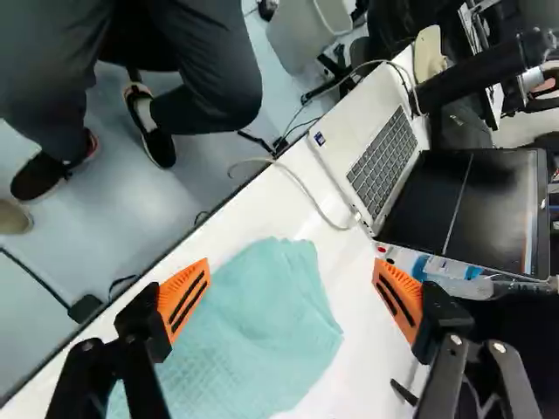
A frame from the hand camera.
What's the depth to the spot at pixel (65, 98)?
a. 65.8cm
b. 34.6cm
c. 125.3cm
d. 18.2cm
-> b.
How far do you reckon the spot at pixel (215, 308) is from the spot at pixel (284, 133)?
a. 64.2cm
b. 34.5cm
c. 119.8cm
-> c.
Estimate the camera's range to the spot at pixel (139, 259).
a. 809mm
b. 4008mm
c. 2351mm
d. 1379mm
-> a.
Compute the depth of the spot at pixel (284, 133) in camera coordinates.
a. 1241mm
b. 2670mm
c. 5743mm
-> a.
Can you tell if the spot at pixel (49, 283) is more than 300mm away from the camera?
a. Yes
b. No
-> a.
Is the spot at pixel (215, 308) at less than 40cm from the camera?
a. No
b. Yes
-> b.
